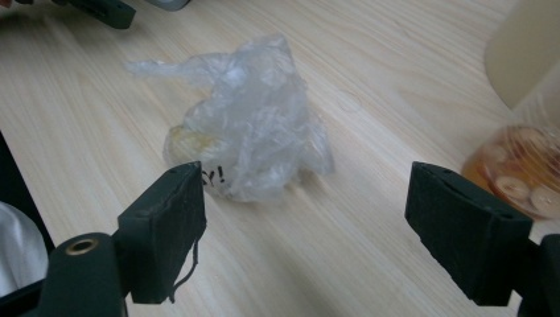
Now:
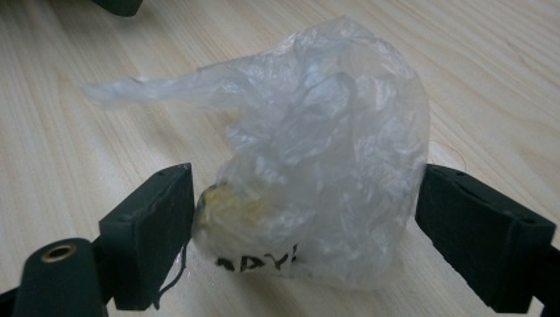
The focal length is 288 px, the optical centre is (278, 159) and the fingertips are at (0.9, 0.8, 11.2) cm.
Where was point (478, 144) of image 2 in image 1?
[370, 89]
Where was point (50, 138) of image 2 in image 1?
[77, 114]
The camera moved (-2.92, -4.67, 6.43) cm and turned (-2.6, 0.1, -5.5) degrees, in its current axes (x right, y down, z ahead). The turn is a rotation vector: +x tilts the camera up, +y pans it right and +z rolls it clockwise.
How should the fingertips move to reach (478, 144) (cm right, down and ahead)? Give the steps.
In image 1: (370, 89)
Lens distortion: small
Without the rotation = (370, 89) rotated by (2.6, -0.1, 5.5) degrees = (377, 84)
Parallax in x = 377 - 478 = -101 px
Pixels from centre = 377 - 278 = 99 px
Depth = (focal length * move right - pixels from centre * move ahead) / parallax = (288 * (-2.92) - 99 * 6.43) / (-101) = (-840.96 - 636.57) / (-101) = -1477.53 / (-101) = 14.6 cm
Right of the camera = (x - centre x) * depth / focal length = (478 - 278) * 14.6 / 288 = 10.1 cm
Down from the camera = (y - centre y) * depth / focal length = (144 - 159) * 14.6 / 288 = -0.8 cm
Offset = (right, down, depth) - fingertips = (10.1, -0.8, 14.6) - (0.9, 0.8, 11.2) = (9.2, -1.6, 3.4) cm
If I closed now, would that point be between the fingertips? no
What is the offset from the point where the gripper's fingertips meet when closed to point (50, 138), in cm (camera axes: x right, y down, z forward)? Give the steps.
In image 1: (77, 114)
Lens distortion: small
Without the rotation = (77, 114) rotated by (2.6, -0.1, 5.5) degrees = (80, 81)
Parallax in y = 81 - 138 = -57 px
Pixels from centre = 81 - 159 = -78 px
Depth = (focal length * move down - pixels from centre * move ahead) / parallax = (288 * (-4.67) - (-78) * 6.43) / (-57) = (-1344.96 - (-501.54)) / (-57) = -843.42 / (-57) = 14.8 cm
Right of the camera ~ -11.9 cm
Down from the camera ~ -1.1 cm
Offset = (right, down, depth) - fingertips = (-11.9, -1.1, 14.8) - (0.9, 0.8, 11.2) = (-12.8, -1.9, 3.6) cm
If I closed now, would that point be between the fingertips? no
